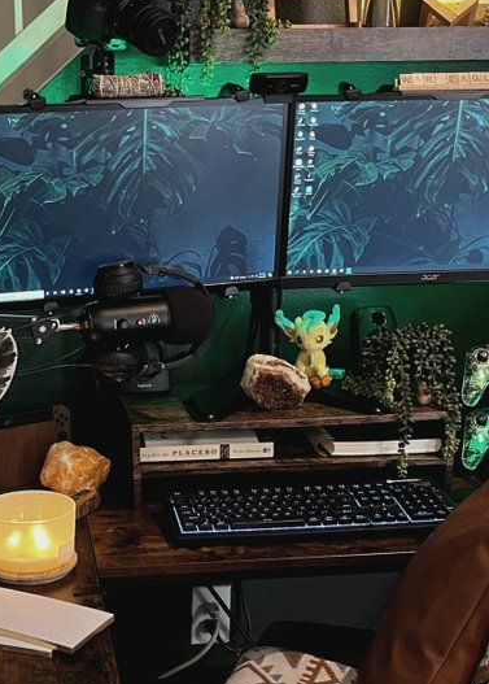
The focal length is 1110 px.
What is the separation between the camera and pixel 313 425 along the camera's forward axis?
7.54ft

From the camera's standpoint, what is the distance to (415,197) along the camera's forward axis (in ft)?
8.08

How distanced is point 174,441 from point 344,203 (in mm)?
641

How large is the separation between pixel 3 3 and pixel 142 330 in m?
1.22

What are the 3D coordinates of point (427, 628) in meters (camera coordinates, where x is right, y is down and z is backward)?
(0.25, 0.39, -1.50)

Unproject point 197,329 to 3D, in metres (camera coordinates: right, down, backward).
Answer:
(-0.09, -0.02, -2.07)

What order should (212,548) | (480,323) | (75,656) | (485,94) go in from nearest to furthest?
(75,656) < (212,548) < (485,94) < (480,323)

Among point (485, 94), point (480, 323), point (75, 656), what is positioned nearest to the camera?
point (75, 656)

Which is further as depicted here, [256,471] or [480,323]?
[480,323]

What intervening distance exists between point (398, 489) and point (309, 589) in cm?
69

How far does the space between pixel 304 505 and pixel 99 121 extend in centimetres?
86

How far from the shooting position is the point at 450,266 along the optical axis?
8.29ft

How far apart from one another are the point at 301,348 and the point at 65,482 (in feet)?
2.16

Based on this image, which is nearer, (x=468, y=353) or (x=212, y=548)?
(x=212, y=548)

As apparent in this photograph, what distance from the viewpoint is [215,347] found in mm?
2707

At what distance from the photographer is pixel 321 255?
8.07 feet

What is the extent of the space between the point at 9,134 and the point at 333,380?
96cm

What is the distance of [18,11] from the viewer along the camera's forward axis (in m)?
2.46

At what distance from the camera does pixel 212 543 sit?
206cm

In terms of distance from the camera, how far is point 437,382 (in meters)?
2.43

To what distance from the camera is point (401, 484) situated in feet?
7.56

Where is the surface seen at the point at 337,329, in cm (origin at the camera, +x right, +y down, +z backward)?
(23, -3, -273)

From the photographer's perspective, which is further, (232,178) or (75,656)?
(232,178)
